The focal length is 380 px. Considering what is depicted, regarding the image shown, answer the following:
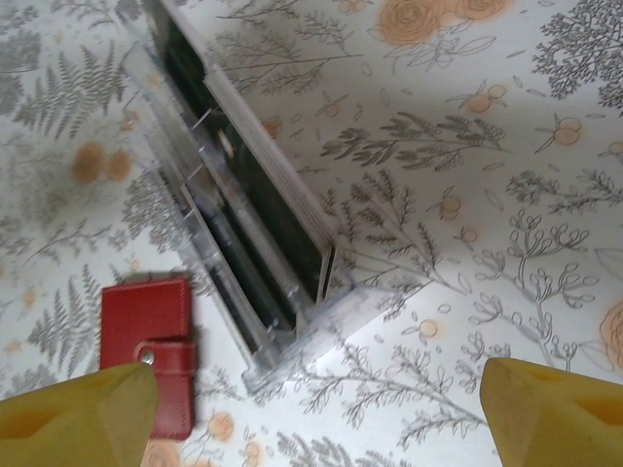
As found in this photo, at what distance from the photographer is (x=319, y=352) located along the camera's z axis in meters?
0.224

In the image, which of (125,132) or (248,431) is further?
(125,132)

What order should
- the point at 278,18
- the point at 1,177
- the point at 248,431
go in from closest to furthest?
the point at 248,431 < the point at 278,18 < the point at 1,177

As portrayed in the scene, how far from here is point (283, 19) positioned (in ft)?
0.916

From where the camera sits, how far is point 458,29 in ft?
0.744

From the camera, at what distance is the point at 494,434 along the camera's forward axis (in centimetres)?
8.9

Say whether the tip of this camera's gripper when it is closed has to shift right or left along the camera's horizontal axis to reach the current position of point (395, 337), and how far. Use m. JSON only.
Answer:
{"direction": "right", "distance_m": 0.044}

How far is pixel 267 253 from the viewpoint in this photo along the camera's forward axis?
163mm

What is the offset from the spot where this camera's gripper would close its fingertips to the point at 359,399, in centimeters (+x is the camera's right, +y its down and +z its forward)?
(2.4, 5.7, 11.8)

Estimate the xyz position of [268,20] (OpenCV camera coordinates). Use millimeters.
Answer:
(-35, -160, 285)

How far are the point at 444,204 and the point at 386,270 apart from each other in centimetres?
4.9

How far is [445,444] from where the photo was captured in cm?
19.1

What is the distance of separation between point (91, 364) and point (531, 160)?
33.4 cm

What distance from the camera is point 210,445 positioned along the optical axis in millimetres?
241

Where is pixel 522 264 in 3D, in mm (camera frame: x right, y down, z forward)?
(106, 16, 192)

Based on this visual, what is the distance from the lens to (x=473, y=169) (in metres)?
0.210

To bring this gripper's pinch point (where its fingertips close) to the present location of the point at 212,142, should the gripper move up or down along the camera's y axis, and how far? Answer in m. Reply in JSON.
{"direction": "up", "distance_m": 0.077}

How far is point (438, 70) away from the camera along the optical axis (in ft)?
0.746

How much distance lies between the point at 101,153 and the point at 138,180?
0.186 feet

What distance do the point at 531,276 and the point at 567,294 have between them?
0.057 ft

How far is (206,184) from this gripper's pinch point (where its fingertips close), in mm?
124

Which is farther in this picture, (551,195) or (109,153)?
(109,153)

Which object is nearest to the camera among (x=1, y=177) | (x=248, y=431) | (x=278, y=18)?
(x=248, y=431)

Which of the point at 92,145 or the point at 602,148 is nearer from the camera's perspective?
the point at 602,148

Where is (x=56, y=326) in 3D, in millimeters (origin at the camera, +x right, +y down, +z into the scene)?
(-216, 78, 315)

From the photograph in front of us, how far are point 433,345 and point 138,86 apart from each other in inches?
12.35

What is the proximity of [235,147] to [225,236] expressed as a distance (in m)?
0.049
